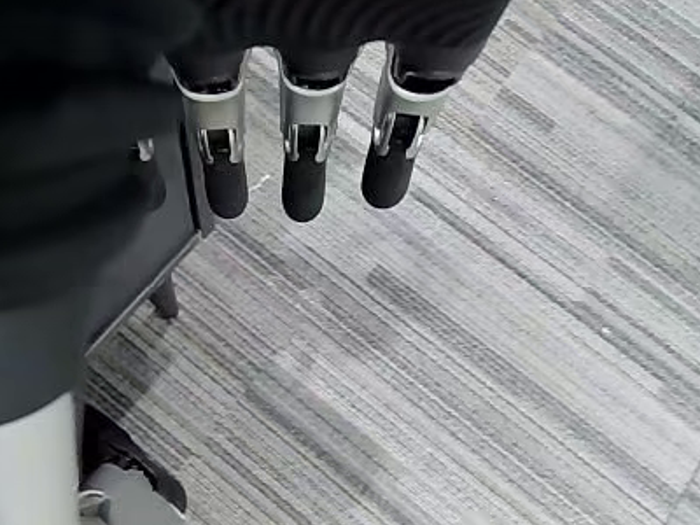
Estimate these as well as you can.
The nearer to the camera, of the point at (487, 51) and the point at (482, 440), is the point at (482, 440).
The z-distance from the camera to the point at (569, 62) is 84.1 cm.
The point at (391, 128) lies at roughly 14.7 cm from the camera.
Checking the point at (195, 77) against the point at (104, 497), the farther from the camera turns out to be the point at (104, 497).
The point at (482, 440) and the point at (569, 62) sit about 52.9 cm from each other.
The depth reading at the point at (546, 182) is 76.7 cm.
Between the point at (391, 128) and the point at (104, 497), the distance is 29.4 cm.
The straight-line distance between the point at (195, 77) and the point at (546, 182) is 69.6 cm.
